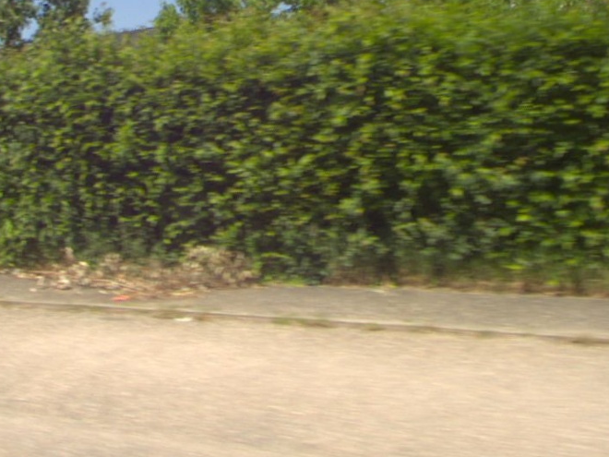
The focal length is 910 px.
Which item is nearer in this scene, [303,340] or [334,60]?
[303,340]

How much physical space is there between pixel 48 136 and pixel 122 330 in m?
3.25

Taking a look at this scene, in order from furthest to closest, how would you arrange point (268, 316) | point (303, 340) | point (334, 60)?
point (334, 60) → point (268, 316) → point (303, 340)

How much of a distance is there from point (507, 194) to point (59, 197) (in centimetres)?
448

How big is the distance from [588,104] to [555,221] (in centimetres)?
98

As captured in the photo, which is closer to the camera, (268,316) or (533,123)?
(268,316)

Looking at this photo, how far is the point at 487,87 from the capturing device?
8045mm

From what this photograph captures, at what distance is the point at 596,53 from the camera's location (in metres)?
7.78

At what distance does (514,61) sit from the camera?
7956mm

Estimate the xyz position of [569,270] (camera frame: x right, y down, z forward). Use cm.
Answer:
(207, 31, 789)

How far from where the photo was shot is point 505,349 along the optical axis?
632cm

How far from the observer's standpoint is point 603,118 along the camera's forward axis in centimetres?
781

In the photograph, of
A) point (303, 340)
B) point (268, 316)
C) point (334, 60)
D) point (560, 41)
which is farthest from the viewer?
point (334, 60)

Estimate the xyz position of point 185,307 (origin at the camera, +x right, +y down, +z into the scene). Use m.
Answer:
(-1.01, 0.64, 7.64)

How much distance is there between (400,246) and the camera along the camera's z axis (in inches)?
327

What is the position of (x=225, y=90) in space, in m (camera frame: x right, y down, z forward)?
(-0.77, -1.27, 8.69)

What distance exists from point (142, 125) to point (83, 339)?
2923 mm

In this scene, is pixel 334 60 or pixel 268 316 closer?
pixel 268 316

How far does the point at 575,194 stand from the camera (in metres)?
7.88

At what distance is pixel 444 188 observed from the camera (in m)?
8.15

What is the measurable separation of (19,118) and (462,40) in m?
4.63

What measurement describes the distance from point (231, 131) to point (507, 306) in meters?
2.92

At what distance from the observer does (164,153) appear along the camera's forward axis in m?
8.74
